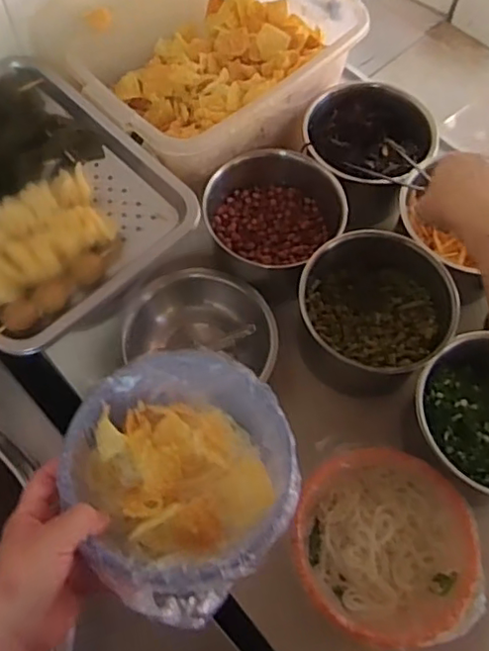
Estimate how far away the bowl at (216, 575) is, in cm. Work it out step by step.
Edges: (181, 350), (183, 629)
Real size ≈ 22.7 cm
Size in pixels = √((183 - 181)² + (629 - 350)²) = 279 px
Focal length ≈ 610 px
Depth = focal length × real size / size in pixels = 610 × 22.7 / 279 = 49.6 cm
